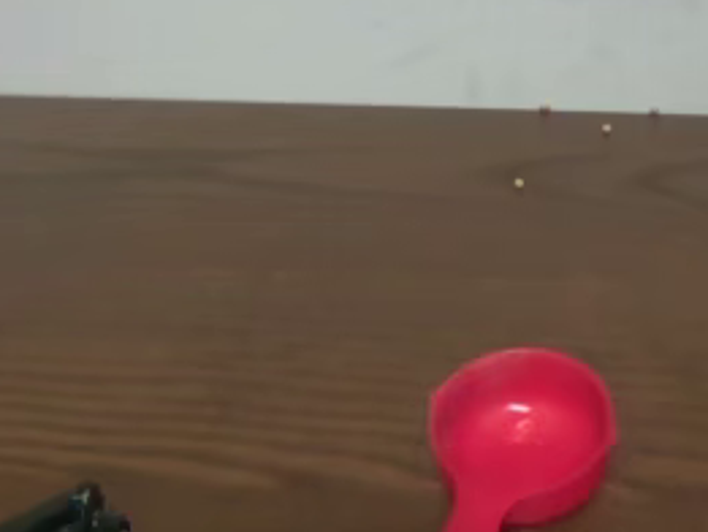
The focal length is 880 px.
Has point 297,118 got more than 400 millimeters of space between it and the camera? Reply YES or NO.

YES.

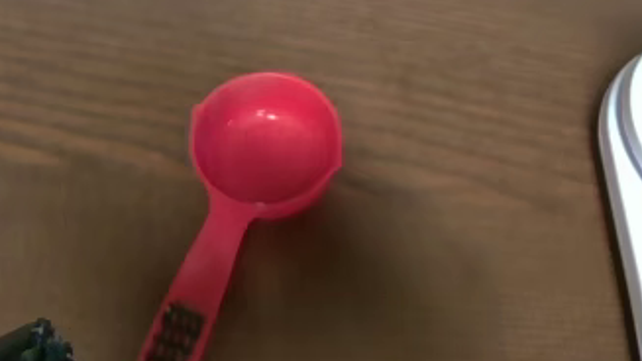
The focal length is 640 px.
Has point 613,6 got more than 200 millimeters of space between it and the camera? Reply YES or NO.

YES.

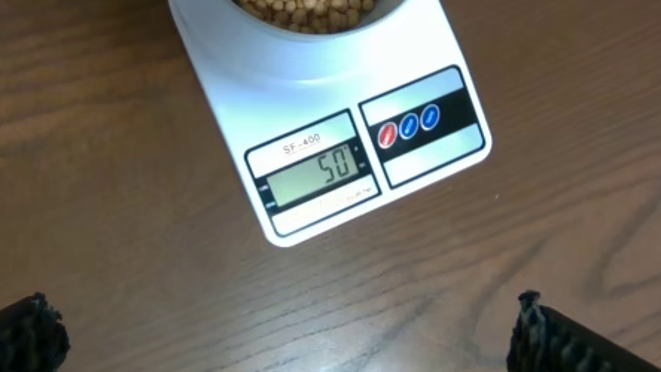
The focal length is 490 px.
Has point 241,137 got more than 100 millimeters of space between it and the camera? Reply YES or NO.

YES.

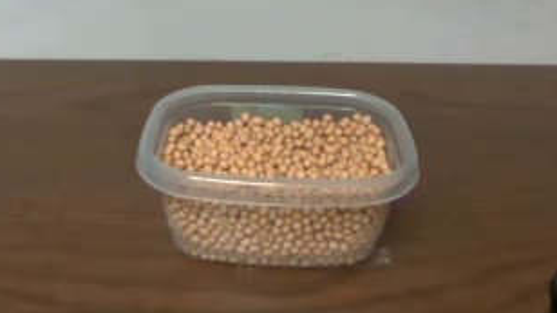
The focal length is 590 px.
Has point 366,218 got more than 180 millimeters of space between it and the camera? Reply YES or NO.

YES.

